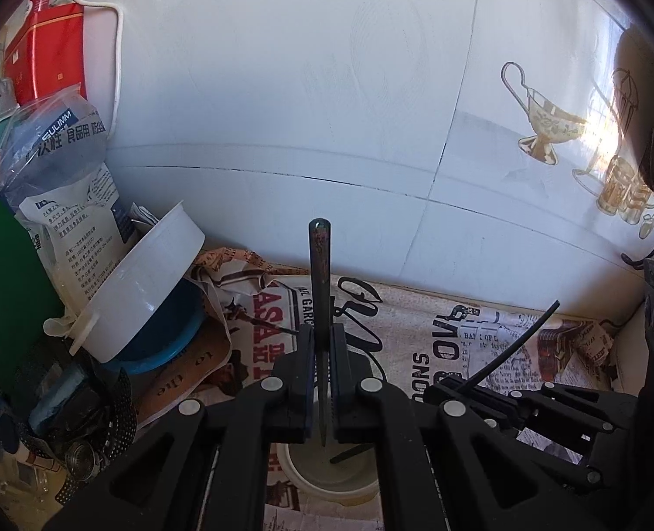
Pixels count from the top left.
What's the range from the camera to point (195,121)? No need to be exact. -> 219 mm.
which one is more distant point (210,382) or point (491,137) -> Point (210,382).
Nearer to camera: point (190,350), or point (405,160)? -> Point (405,160).
